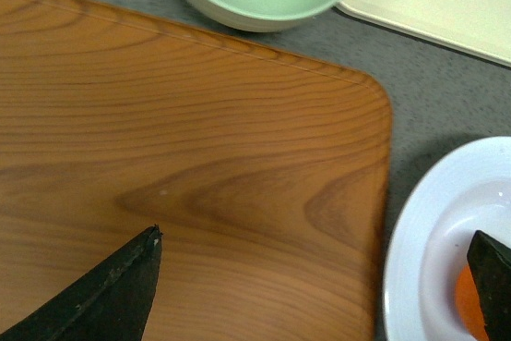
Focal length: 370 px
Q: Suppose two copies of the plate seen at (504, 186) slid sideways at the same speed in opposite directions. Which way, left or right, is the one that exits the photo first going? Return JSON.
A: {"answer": "right"}
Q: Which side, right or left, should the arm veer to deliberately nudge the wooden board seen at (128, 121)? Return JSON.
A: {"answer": "left"}
